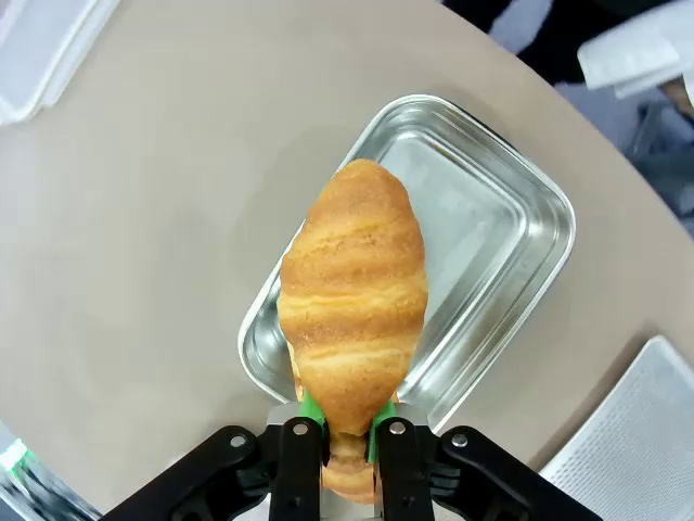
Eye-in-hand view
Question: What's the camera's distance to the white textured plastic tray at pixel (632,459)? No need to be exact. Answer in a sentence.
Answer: It's roughly 0.27 m from the lens.

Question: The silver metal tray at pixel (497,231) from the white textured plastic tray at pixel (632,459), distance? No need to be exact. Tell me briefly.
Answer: ~0.27 m

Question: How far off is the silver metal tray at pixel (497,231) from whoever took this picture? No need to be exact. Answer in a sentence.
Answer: It's about 0.24 m away.

